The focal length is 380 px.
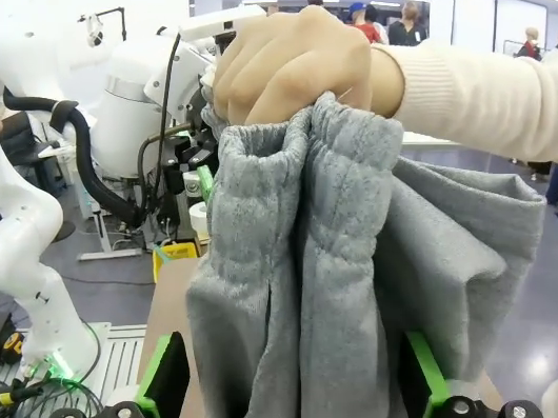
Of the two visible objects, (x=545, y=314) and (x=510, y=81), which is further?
(x=545, y=314)

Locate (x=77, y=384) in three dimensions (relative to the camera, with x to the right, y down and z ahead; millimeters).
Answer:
(-438, 366, 676)

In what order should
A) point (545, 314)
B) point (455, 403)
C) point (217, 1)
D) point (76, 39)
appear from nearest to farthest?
1. point (455, 403)
2. point (545, 314)
3. point (76, 39)
4. point (217, 1)

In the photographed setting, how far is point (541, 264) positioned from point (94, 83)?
14.006 feet

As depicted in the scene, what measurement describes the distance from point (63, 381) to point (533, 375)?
187.6 centimetres

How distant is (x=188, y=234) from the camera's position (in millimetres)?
2406

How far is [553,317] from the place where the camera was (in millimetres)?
1707

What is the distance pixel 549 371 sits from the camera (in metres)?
1.399

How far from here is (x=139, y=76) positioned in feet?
1.195

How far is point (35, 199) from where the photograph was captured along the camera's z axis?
655mm

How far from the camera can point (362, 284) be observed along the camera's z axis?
9.6 centimetres

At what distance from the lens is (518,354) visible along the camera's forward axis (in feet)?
5.030

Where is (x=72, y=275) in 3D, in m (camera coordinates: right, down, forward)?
(-1.411, 0.426, 2.308)

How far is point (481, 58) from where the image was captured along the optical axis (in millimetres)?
271

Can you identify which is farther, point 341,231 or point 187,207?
point 187,207

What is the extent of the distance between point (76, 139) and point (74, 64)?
12.263ft

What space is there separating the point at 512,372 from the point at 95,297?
233.1 cm
